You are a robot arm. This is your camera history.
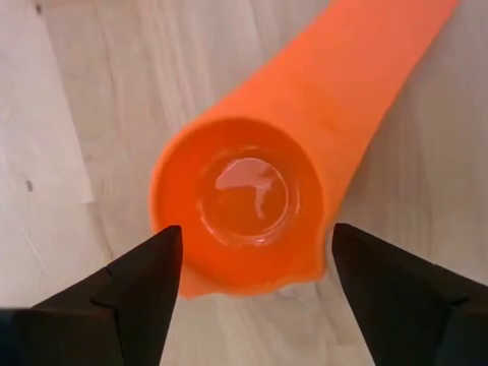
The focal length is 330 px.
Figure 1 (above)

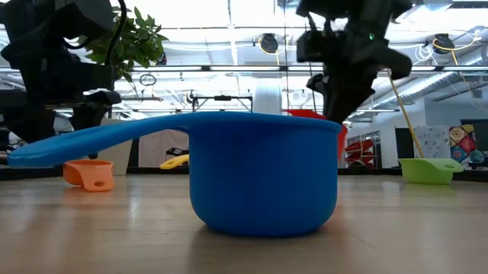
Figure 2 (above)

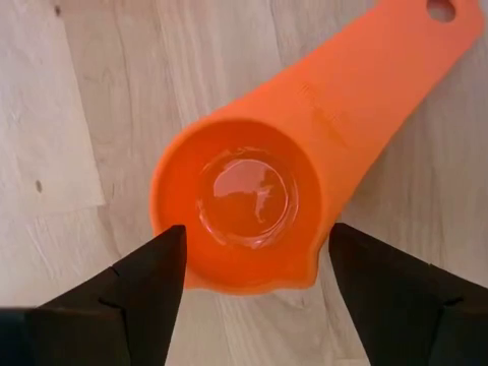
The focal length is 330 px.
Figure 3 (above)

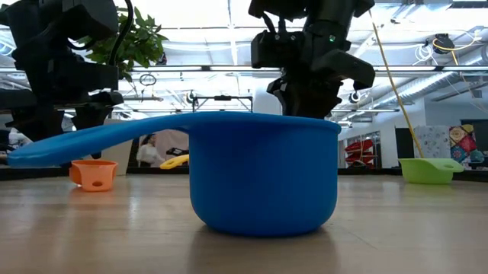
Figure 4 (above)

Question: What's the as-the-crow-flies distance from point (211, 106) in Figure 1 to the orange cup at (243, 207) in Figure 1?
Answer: Approx. 4.3 centimeters.

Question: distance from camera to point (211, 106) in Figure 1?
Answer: Approx. 13.5 centimeters.

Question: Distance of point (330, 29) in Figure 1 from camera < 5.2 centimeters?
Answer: No.

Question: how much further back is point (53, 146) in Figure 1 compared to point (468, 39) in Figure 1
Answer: Approx. 4.4 centimeters.

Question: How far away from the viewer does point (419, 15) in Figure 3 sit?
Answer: Approx. 10.8 centimeters.

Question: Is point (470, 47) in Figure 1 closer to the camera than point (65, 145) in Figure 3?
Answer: Yes.

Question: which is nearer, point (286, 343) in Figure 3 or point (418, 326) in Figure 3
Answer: Point (418, 326) in Figure 3.

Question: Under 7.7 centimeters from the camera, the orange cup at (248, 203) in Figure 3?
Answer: No.

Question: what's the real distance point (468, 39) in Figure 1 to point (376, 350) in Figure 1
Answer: Approx. 10.3 centimeters.

